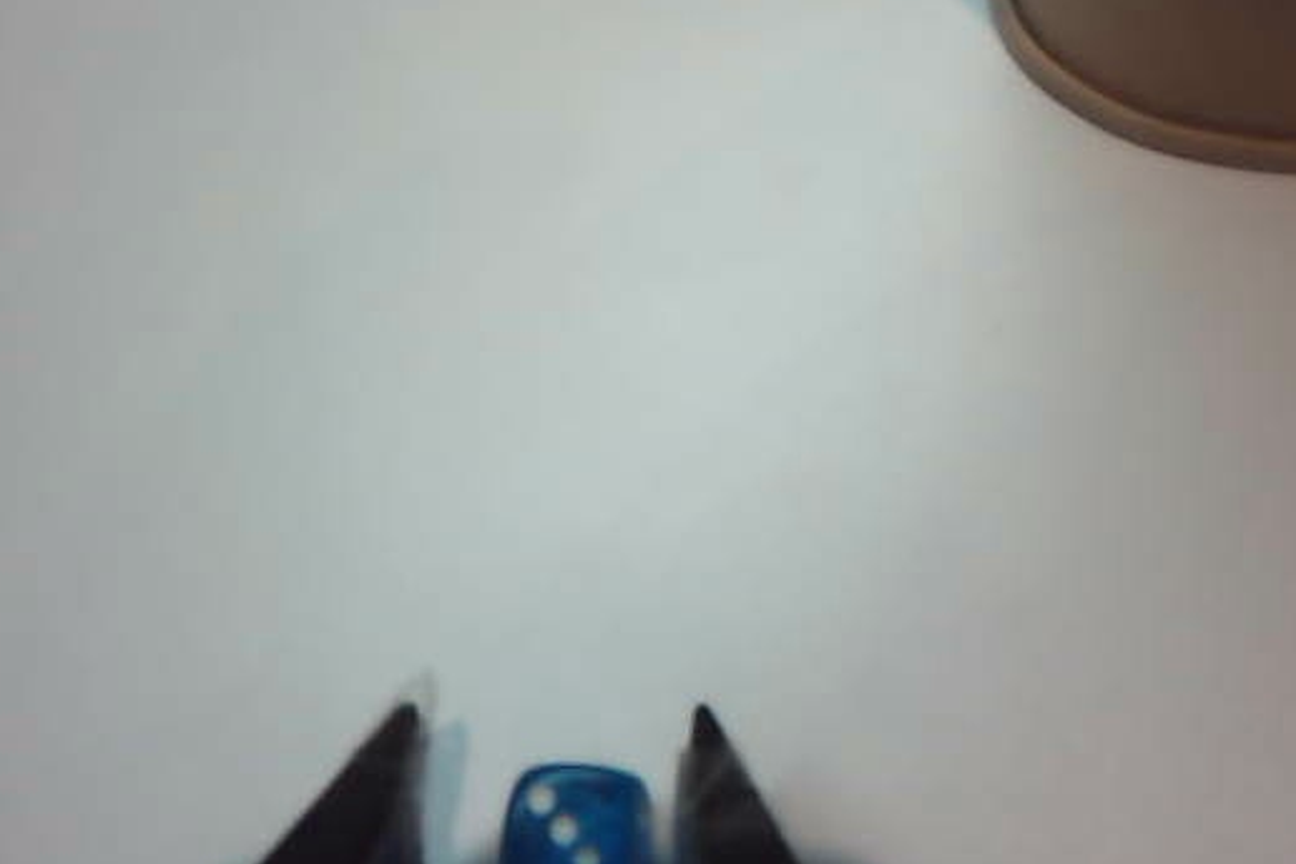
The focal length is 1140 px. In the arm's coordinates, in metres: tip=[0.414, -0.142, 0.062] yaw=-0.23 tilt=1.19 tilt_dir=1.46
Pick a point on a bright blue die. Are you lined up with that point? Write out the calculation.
Bright blue die: at (576, 837)
Going straight down, the gripper lands at: (596, 793)
Gap right in the image: about -0.002 m
Gap up in the image: about -0.004 m
Image right, in the arm's axes = (cos(yaw), sin(yaw)) = (cos(-0.23), sin(-0.23)) = (0.974, -0.228)
Image up, in the arm's axes = (-sin(yaw), cos(yaw)) = (0.228, 0.974)
Move = gap right * image right + gap up * image up = -0.002 * (0.974, -0.228) + (-0.004) * (0.228, 0.974) = (-0.003, -0.003) m
Goal = tip + move = (0.414, -0.142) + (-0.003, -0.003) = (0.411, -0.145) m
Length of the move = sqrt((-0.003)^2 + (-0.003)^2) = 0.004 m
Lined up (within 0.02 m)? 0.004 < 0.02, so yes
